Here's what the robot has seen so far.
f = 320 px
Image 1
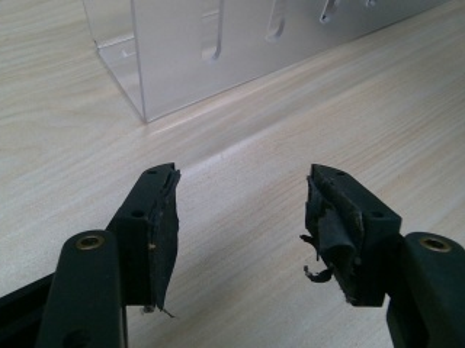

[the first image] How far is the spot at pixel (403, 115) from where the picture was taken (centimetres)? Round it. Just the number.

20

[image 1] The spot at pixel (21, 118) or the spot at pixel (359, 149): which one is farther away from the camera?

spot at pixel (359, 149)

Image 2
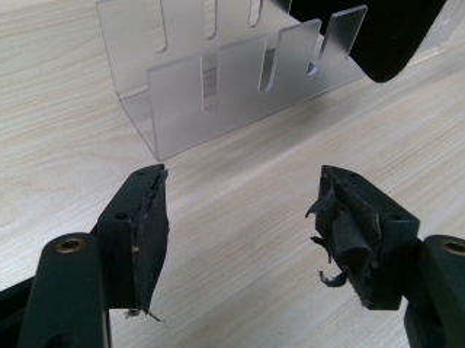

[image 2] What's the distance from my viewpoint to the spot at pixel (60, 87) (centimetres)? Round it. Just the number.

22

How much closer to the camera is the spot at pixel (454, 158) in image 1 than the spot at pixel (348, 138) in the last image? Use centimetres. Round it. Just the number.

4

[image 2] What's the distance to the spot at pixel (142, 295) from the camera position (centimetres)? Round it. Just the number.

8

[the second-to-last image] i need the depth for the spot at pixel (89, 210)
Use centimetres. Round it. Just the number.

14

